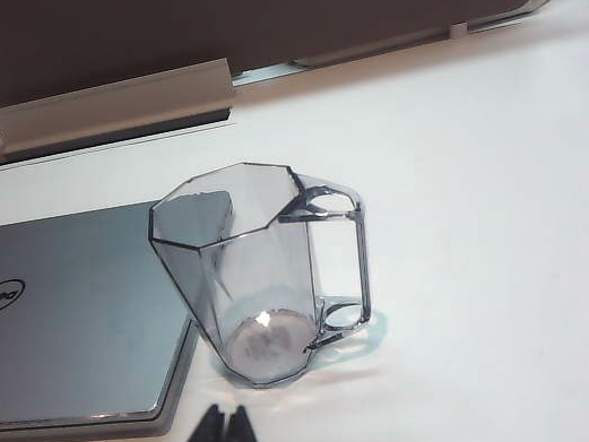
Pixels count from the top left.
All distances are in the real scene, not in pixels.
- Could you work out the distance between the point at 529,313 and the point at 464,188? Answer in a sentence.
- A string stretched from the point at 529,313 to the point at 464,188 would measure 143 mm.
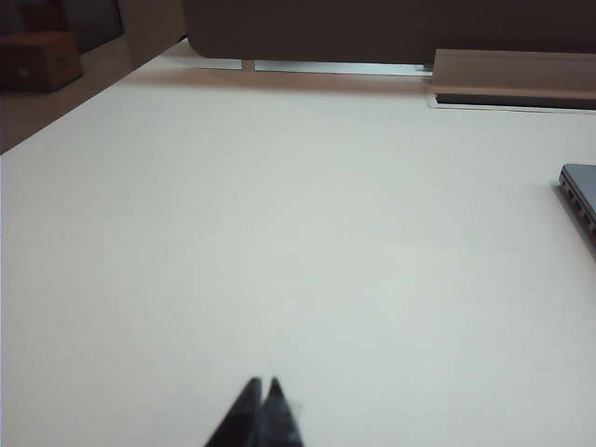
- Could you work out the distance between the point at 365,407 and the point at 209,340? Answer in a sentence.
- A string stretched from the point at 365,407 to the point at 209,340 would measure 104 mm.
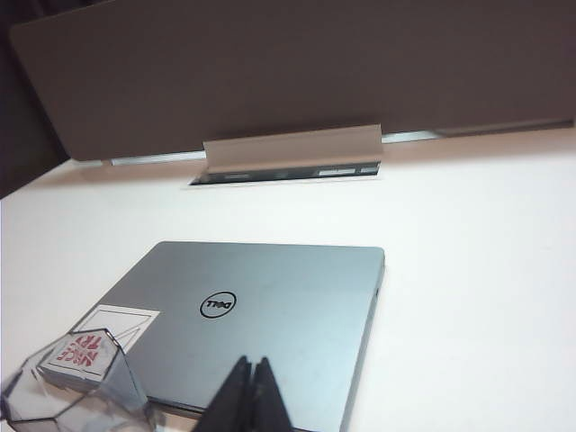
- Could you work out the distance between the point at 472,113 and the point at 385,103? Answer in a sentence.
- A string stretched from the point at 472,113 to the point at 385,103 would measure 147 mm.
